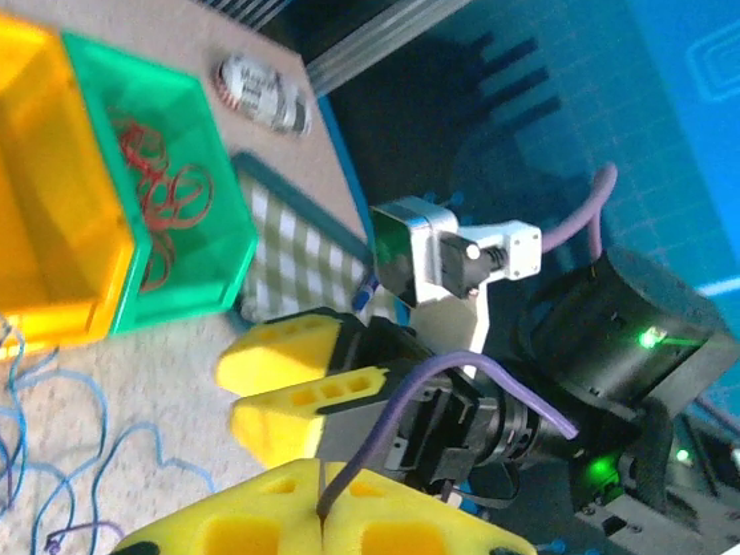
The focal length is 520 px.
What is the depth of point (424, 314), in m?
0.254
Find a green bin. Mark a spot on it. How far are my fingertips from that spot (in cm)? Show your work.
Where the fingertips would meet: pixel (321, 490), depth ≈ 9.3 cm
Green bin: pixel (162, 98), depth ≈ 40.2 cm
Forward = object depth - fingertip depth = 40.2 - 9.3 = 30.9 cm
Right of the fingertips ≈ -12.0 cm
Down from the fingertips ≈ -19.2 cm
Straight-line distance = √(forward² + right² + down²) = √(30.9² + (-12.0)² + (-19.2)²) = 38.3 cm
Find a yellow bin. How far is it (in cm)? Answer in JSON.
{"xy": [9, 225], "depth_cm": 32.0}
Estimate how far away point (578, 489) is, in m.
0.275
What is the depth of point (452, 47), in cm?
73.8
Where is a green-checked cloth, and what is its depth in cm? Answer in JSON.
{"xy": [310, 264], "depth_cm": 59.3}
